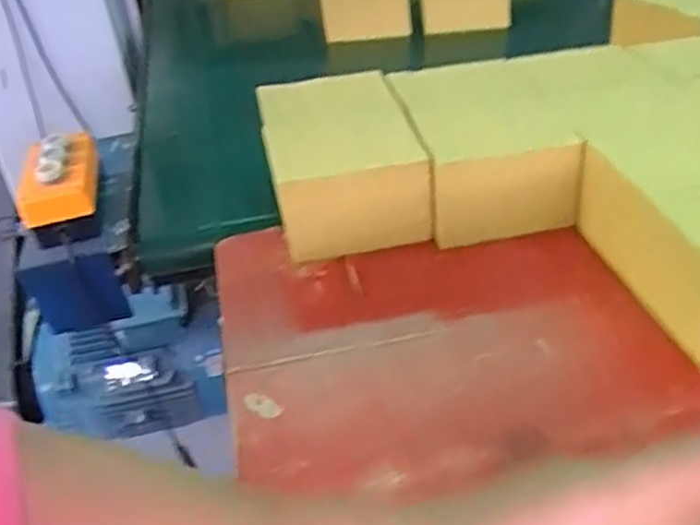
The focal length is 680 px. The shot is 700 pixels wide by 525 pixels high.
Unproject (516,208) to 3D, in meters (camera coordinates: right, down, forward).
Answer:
(0.182, -0.059, 0.742)

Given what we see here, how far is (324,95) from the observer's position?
0.84 meters

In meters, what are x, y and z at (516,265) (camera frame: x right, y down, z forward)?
(0.176, 0.003, 0.718)

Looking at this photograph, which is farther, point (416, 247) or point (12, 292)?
point (12, 292)

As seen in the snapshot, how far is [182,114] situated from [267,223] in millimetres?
274

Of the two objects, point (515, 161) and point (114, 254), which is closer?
point (515, 161)

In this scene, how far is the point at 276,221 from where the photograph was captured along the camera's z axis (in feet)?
2.70

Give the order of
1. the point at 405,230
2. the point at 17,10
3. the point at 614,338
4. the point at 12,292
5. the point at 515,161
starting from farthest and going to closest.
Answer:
1. the point at 12,292
2. the point at 17,10
3. the point at 405,230
4. the point at 515,161
5. the point at 614,338

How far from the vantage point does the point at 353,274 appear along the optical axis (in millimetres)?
707

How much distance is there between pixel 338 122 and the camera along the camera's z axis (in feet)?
2.79

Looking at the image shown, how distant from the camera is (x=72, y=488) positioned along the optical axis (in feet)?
0.96

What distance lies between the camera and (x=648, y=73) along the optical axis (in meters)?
0.83

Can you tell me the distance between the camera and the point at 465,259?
0.72 metres

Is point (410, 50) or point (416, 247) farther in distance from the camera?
point (410, 50)

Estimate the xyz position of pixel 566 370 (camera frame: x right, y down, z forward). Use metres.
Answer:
(0.193, 0.096, 0.603)

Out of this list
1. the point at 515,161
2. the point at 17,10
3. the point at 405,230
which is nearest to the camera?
the point at 515,161

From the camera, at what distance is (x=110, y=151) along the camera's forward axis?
2.928 ft

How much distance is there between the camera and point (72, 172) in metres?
0.76

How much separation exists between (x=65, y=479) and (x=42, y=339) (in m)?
1.09

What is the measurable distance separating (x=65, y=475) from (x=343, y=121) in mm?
629

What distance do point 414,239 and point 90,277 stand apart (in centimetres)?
37.5

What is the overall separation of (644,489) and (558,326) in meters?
0.44

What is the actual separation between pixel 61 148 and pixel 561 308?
566 millimetres
